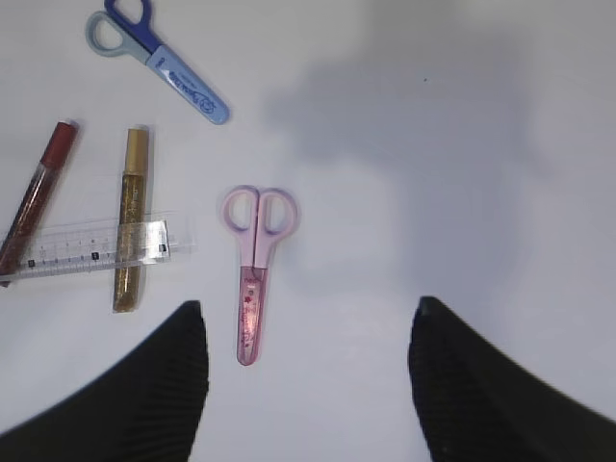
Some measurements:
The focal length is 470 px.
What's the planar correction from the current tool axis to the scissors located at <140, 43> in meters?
0.111 m to the left and 0.043 m up
